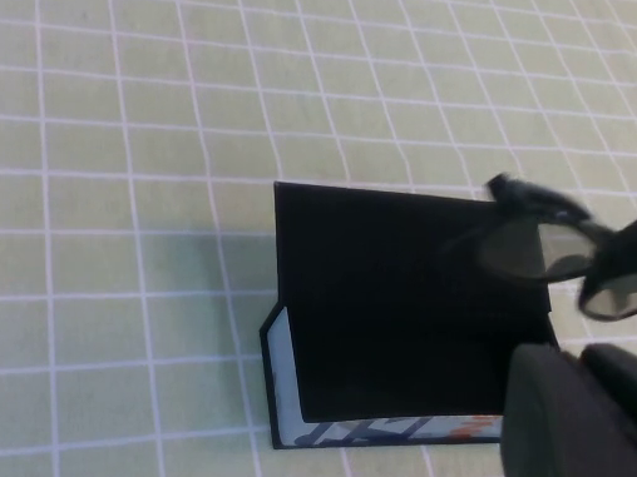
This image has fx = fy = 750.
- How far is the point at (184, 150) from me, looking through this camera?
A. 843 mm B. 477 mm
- B
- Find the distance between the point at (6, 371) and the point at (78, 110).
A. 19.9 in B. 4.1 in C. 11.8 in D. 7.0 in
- D
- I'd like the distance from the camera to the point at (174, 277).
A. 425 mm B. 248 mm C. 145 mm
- A
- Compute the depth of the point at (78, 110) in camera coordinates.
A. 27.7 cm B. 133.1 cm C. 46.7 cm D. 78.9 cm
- C
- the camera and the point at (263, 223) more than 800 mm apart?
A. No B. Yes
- A
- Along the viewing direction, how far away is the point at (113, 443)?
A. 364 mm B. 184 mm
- A
